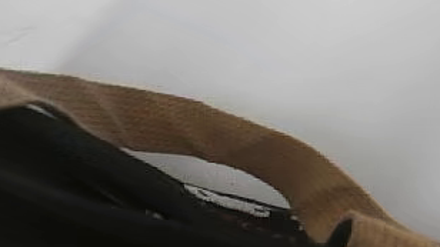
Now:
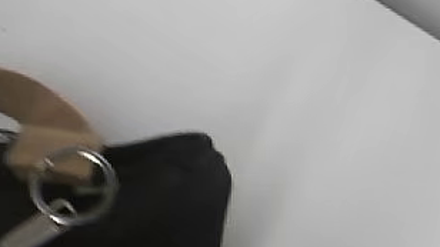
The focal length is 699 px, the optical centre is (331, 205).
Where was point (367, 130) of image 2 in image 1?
out of view
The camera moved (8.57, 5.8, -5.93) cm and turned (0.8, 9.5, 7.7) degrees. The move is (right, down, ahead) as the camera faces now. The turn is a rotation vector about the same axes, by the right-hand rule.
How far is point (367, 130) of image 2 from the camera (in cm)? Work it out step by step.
Match in image 1: out of view, so can't triangulate
Estimated depth: about 42.4 cm
